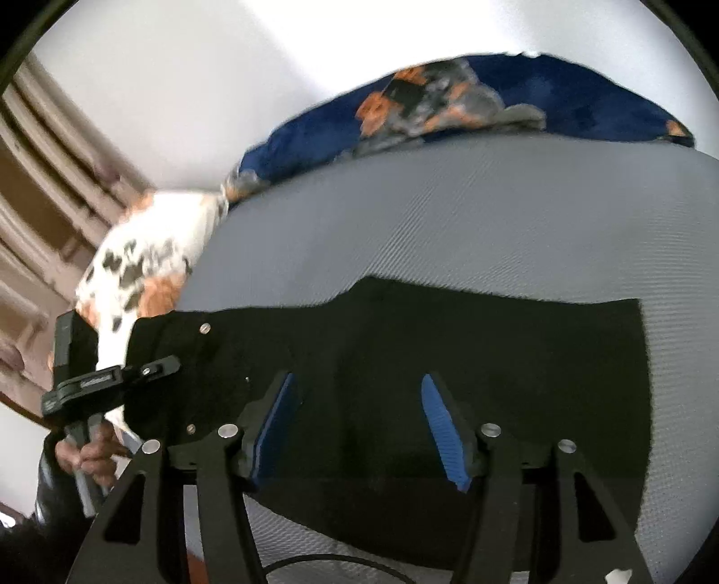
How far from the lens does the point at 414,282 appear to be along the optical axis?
0.875 ft

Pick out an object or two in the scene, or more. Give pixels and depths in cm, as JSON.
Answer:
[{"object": "grey textured bed", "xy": [450, 216], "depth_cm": 29.1}]

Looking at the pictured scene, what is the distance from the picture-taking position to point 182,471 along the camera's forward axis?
60 mm

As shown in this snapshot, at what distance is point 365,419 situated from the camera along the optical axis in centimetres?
21.0

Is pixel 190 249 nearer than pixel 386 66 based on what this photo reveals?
No

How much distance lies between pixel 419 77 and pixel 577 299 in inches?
14.48

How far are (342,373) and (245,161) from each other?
52.4cm

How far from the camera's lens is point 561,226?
0.221 meters

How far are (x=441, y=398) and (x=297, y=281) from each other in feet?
0.911

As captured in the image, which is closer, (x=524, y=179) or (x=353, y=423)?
(x=353, y=423)

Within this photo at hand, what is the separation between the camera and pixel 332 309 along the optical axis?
28.5cm

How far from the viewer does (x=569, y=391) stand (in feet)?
0.501

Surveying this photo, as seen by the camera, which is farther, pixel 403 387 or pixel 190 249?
pixel 190 249

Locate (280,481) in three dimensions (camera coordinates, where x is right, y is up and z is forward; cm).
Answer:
(-7.3, -16.2, 20.7)

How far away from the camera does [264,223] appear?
470mm

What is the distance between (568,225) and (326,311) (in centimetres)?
27.3

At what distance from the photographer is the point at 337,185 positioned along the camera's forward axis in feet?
1.390

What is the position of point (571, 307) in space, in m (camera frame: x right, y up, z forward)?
(0.174, -0.003, 0.179)
